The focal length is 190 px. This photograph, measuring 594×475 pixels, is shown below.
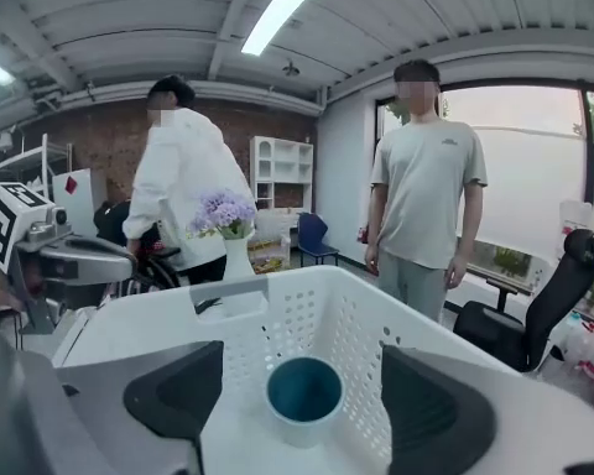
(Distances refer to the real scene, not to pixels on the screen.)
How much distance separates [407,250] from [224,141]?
114.28 inches

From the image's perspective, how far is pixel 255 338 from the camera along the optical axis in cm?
19.6

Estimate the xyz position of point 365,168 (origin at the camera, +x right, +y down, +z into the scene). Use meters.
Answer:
(1.005, -1.032, 2.613)

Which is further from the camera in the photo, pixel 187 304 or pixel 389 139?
pixel 389 139

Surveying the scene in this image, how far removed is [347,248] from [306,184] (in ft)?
4.38

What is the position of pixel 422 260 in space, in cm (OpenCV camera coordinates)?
(52.7, 8.8, 68.8)

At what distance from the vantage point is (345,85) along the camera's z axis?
96.48 inches

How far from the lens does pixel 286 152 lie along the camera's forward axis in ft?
9.50

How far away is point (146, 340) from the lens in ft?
0.47

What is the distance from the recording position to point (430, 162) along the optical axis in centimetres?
63.9

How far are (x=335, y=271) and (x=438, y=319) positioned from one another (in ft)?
2.86

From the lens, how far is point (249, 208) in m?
0.36

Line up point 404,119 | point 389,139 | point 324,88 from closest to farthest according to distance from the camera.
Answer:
point 389,139
point 404,119
point 324,88

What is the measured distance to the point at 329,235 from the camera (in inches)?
130.59

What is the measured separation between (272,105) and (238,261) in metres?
3.25

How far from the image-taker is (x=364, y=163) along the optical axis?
2583mm

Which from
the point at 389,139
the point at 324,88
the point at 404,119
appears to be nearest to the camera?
the point at 389,139

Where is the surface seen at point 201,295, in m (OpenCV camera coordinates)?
(-0.095, 0.055, 0.168)

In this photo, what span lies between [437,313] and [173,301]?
97.6cm

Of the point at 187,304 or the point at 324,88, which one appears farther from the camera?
the point at 324,88

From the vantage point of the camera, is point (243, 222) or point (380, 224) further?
point (380, 224)

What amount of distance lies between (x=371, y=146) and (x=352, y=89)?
92.9 centimetres

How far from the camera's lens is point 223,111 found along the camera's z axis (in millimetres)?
2503
